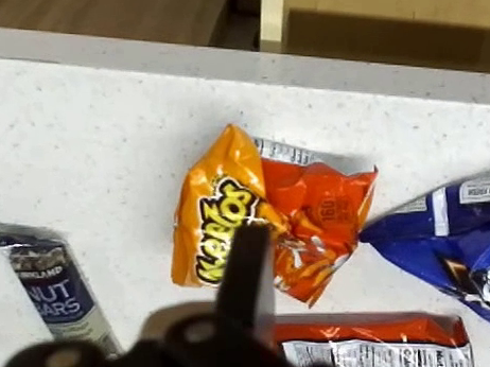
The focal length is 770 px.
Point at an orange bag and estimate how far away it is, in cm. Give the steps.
Pixel: (259, 181)
Endpoints: (180, 196), (351, 252)
Size in the image = sqrt((351 - 180)^2 + (252 - 196)^2) = 180 px
Actual size ≈ 9.8 cm
Distance from the camera = focal length * actual size / size in the image = 770 * 9.8 / 180 = 41.9 cm
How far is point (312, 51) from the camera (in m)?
0.564
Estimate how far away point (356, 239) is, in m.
0.428
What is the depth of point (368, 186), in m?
0.407
